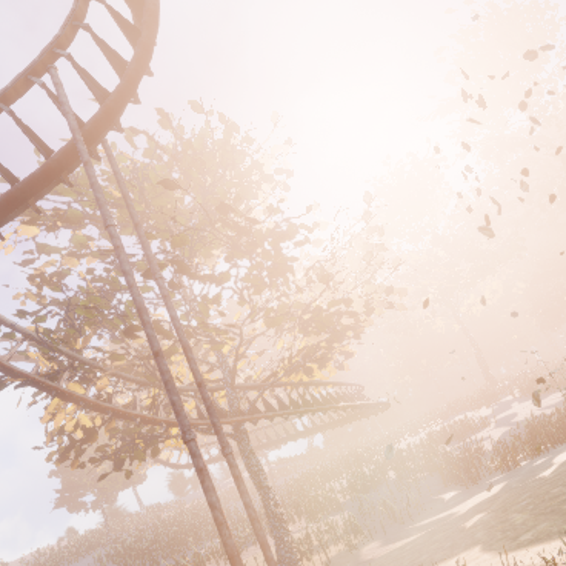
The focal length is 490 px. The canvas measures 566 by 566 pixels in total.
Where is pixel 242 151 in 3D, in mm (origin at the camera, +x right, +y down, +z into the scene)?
(-1622, -5884, 23447)

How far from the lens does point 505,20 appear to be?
51.7 metres

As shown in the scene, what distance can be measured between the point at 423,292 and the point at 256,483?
32103 millimetres

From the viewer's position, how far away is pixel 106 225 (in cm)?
909

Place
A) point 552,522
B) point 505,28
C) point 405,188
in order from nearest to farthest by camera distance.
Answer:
point 552,522 < point 405,188 < point 505,28

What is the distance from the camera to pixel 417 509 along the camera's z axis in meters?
18.9

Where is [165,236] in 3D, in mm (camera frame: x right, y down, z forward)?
(-4510, -1796, 21075)

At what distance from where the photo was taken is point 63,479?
57691 millimetres

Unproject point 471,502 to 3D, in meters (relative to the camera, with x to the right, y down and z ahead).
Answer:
(6.79, 7.91, 16.35)

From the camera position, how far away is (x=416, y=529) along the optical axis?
16.7 m

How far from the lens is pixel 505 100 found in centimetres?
5430

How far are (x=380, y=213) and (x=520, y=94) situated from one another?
913 inches

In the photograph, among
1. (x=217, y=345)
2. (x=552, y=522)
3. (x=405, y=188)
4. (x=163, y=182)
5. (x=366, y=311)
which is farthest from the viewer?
(x=405, y=188)

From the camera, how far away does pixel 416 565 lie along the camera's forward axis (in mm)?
11251

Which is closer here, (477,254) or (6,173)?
(6,173)

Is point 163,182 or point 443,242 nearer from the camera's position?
point 163,182

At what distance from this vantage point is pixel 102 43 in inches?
450

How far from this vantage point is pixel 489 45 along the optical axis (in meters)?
54.6

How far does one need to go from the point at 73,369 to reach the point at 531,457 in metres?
17.7

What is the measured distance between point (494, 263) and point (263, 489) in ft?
123

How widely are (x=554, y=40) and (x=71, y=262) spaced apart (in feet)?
187

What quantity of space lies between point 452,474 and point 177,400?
17530 mm

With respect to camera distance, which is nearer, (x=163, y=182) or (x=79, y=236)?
(x=163, y=182)
